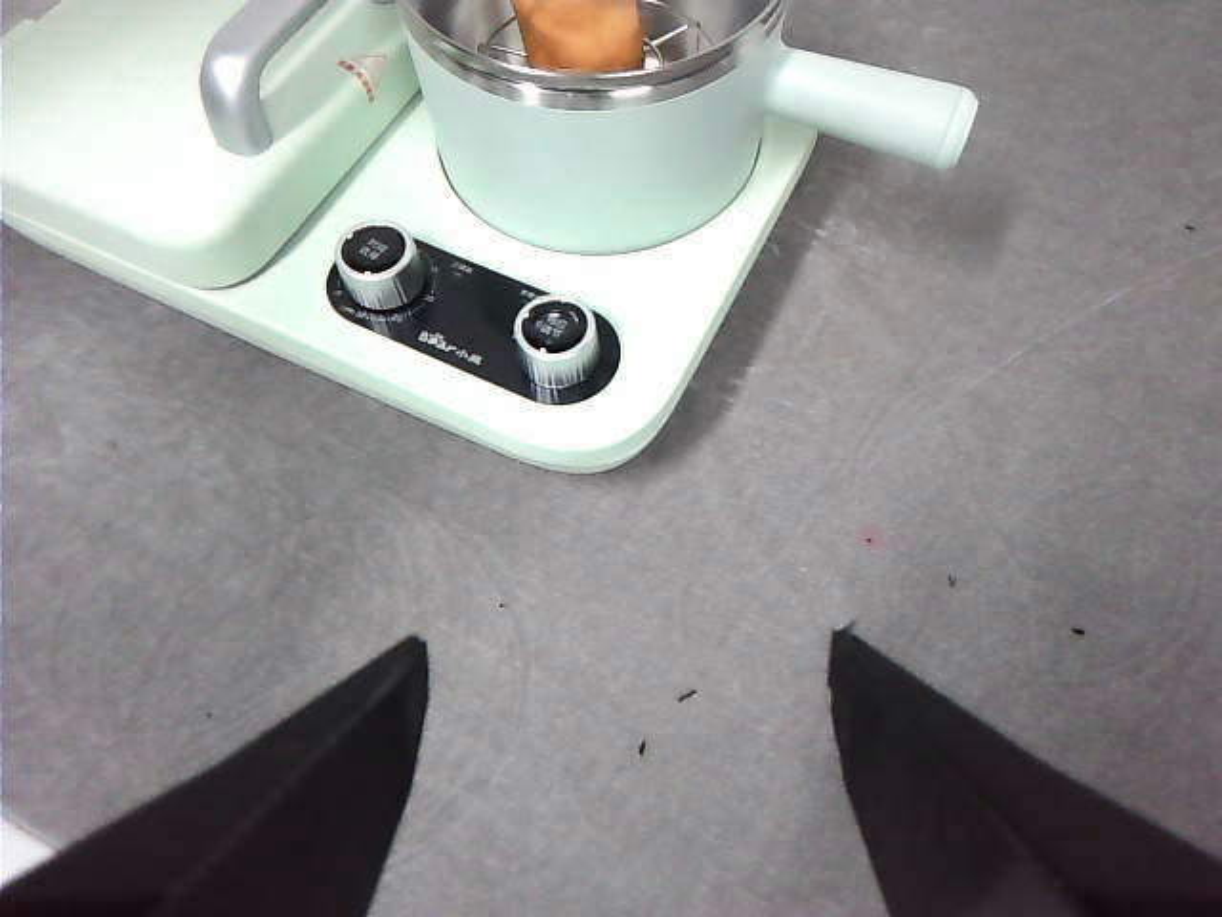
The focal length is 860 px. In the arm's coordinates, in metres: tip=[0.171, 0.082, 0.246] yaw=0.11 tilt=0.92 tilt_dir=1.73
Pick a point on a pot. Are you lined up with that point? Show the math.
Pot: at (596, 169)
Where the gripper would land, going straight down: (663, 860)
Gap right in the picture ≈ -0.020 m
Gap up in the picture ≈ 0.233 m
Picture right, in the arm's axes = (cos(yaw), sin(yaw)) = (cos(0.11), sin(0.11)) = (0.994, 0.110)
Picture up, in the arm's axes = (-sin(yaw), cos(yaw)) = (-0.110, 0.994)
Move = gap right × picture right + gap up × picture up = -0.020 × (0.994, 0.110) + 0.233 × (-0.110, 0.994) = (-0.046, 0.229) m
New position = tip + move = (0.171, 0.082) + (-0.046, 0.229) = (0.125, 0.311) m
Length of the move = √((-0.046)² + 0.229²) = 0.234 m
Lined up (within 0.02 m)? 0.234 ≥ 0.02, so no
